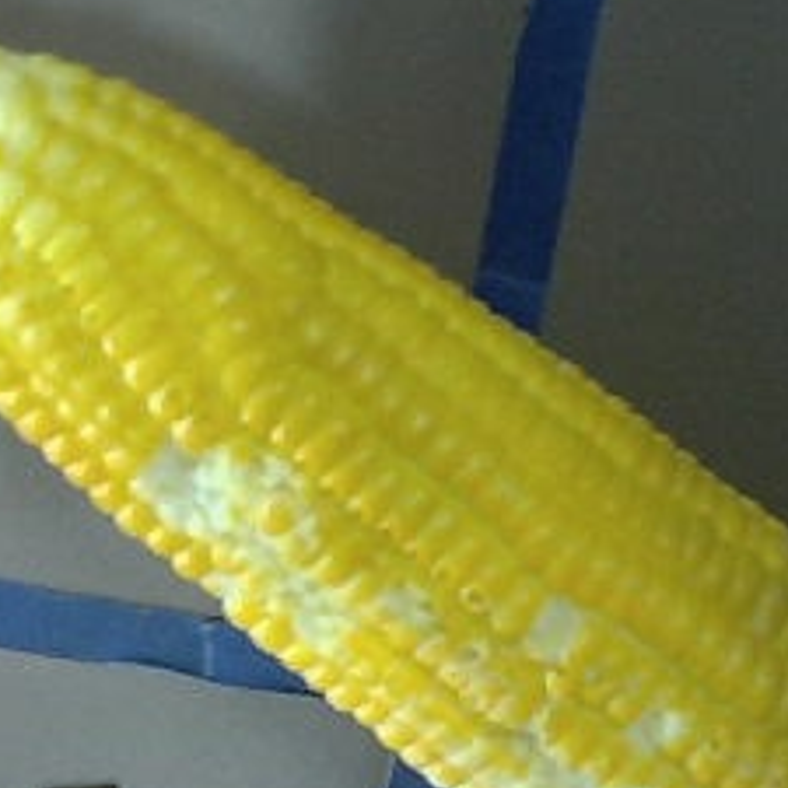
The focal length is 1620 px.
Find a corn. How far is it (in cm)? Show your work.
Location: (579, 628)
Endpoints: (251, 632), (490, 317)
Size in the image = sqrt((490 - 251)^2 + (632 - 317)^2) = 395 px
Physical size ≈ 4.6 cm
Depth = focal length * physical size / size in the image = 1620 * 4.6 / 395 = 18.9 cm
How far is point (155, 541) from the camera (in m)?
0.186
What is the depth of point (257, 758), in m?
0.233
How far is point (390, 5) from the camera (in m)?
0.217
